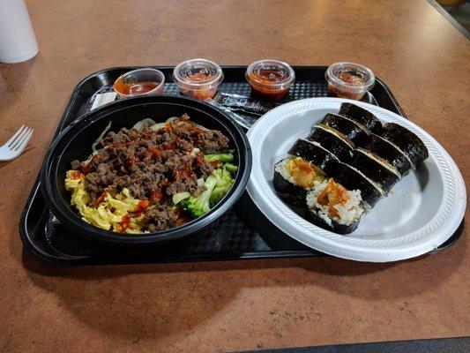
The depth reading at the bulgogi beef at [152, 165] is 50.8 centimetres.
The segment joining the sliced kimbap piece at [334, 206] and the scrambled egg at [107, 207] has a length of 21.8 centimetres.
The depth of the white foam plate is 52.9 centimetres.
